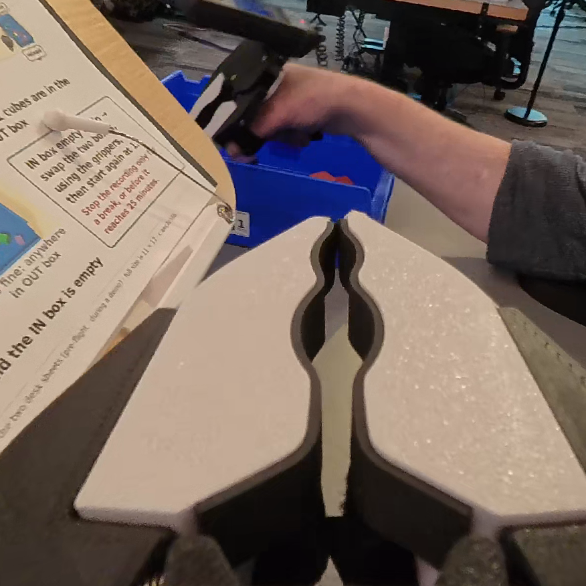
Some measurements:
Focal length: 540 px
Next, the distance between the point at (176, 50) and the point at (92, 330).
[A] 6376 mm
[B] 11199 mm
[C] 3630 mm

[C] 3630 mm

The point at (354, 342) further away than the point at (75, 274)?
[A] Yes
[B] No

[B] No

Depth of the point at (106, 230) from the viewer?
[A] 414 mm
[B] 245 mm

[B] 245 mm

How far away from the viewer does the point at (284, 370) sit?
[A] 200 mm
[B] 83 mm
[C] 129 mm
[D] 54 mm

[B] 83 mm

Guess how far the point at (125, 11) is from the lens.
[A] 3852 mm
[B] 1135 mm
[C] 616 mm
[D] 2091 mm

[A] 3852 mm

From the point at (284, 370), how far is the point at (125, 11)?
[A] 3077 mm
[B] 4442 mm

[B] 4442 mm

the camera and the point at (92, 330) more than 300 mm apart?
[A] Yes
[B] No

[B] No

